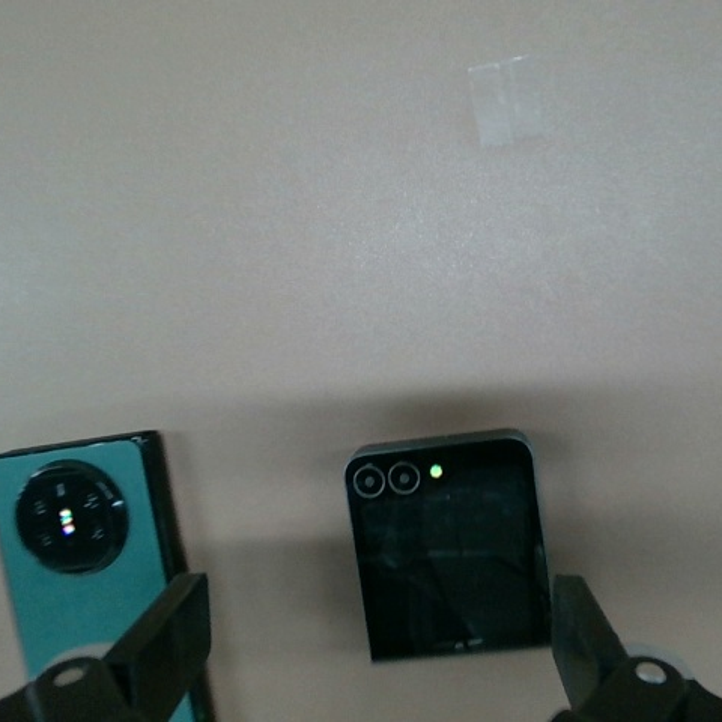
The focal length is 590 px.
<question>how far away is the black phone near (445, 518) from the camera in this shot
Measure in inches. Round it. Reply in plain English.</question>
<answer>The camera is separated from the black phone near (445, 518) by 9 inches.</answer>
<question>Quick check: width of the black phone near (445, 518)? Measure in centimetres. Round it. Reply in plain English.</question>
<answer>Side to side, the width of the black phone near (445, 518) is about 7 centimetres.</answer>
